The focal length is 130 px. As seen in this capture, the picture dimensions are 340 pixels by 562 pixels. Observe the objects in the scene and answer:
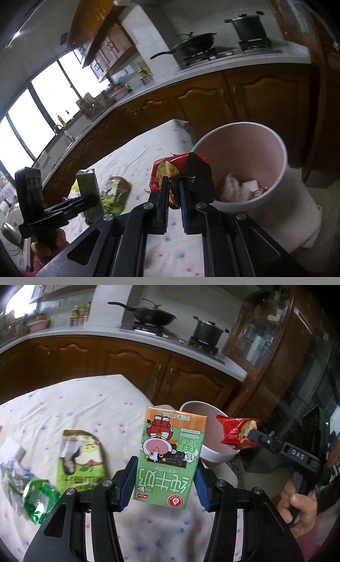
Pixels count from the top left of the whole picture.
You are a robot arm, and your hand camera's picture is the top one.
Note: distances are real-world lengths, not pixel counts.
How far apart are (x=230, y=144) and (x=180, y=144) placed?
0.138m

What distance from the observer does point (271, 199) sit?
0.587ft

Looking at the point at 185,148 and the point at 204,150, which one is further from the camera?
the point at 185,148

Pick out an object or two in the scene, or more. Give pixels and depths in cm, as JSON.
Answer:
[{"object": "red snack wrapper", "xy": [170, 170], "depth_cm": 12.2}]

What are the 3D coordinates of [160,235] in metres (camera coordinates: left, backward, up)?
(0.021, -0.189, -0.155)

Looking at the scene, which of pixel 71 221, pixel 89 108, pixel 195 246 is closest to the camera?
pixel 195 246

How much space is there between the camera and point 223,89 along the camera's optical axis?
23.58 inches

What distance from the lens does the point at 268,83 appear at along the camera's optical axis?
424 millimetres

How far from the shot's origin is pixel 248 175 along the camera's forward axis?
0.345 m

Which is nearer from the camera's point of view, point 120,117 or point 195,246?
point 195,246

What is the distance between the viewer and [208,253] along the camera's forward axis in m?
0.043

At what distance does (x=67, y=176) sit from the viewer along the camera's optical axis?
41.90 inches

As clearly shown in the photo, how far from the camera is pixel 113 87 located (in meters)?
1.813

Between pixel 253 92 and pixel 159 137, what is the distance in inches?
19.65

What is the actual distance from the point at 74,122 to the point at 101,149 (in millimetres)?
697

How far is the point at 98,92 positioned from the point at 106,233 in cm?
231.4

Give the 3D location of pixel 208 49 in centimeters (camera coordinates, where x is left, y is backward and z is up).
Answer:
(-24.9, -69.9, 66.6)

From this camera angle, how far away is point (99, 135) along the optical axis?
1.335 meters
